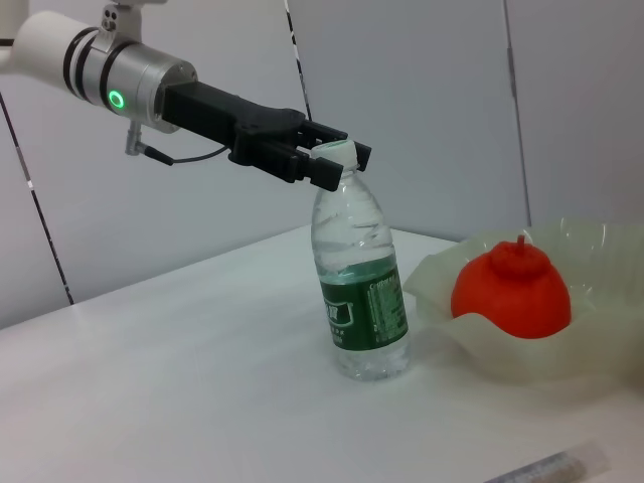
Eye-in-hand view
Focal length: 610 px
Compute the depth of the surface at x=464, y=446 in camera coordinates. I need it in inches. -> 14.3 inches
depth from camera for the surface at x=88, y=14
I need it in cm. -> 78.4 centimeters
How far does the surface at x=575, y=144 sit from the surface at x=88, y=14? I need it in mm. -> 611 millimeters
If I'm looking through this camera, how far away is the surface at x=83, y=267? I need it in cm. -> 83.5 centimeters
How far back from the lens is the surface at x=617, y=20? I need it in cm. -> 48.1 centimeters
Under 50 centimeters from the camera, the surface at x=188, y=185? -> no
